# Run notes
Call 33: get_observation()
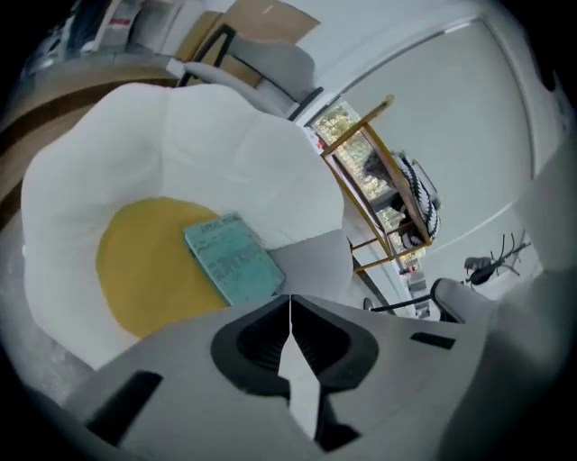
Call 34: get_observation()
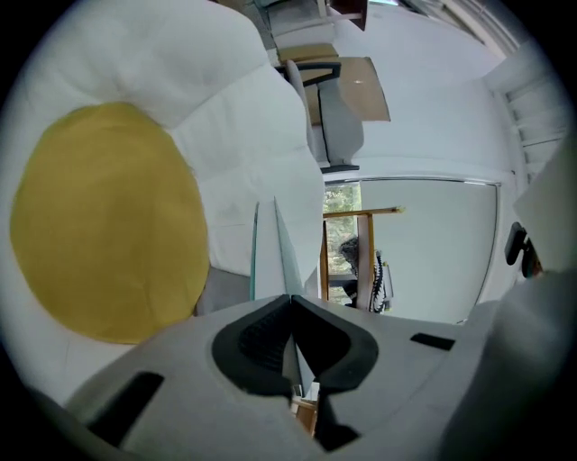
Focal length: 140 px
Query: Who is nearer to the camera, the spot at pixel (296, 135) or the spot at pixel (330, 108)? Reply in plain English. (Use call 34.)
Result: The closer one is the spot at pixel (296, 135).
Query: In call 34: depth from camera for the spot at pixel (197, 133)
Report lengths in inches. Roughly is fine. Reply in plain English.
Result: 9 inches from the camera.
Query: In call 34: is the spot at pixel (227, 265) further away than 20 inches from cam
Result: No.
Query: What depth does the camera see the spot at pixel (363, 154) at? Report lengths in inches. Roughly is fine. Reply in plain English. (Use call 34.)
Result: Depth: 31 inches.
